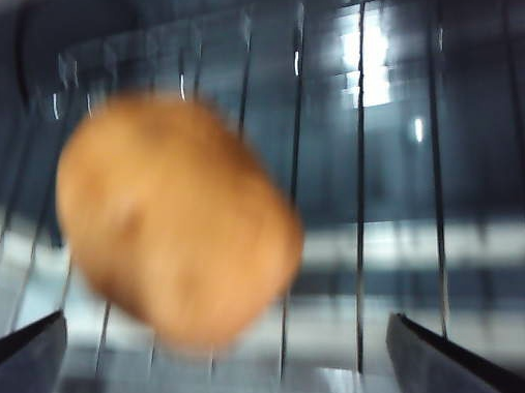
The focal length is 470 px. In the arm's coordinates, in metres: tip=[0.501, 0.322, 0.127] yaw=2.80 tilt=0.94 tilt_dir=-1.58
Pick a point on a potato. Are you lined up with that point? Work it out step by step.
Potato: pixel (177, 219)
Where the gripper would land if lowered straight down: (235, 323)
Gap right in the picture: about 0.005 m, after correcting for the viewing angle (in raw pixels, the point is left of the landing spot)
Gap up in the picture: about 0.010 m
Picture right, in the arm's axes = (cos(yaw), sin(yaw)) = (cos(2.80), sin(2.80)) = (-0.942, 0.335)
Picture up, in the arm's axes = (-sin(yaw), cos(yaw)) = (-0.335, -0.942)
Move = gap right * picture right + gap up * picture up = 0.005 * (-0.942, 0.335) + 0.010 * (-0.335, -0.942) = (-0.008, -0.008) m
Target = tip + move = (0.501, 0.322) + (-0.008, -0.008) = (0.493, 0.314) m
Length of the move = sqrt((-0.008)^2 + (-0.008)^2) = 0.011 m
Lined up (within 0.02 m)? 0.011 < 0.02, so yes
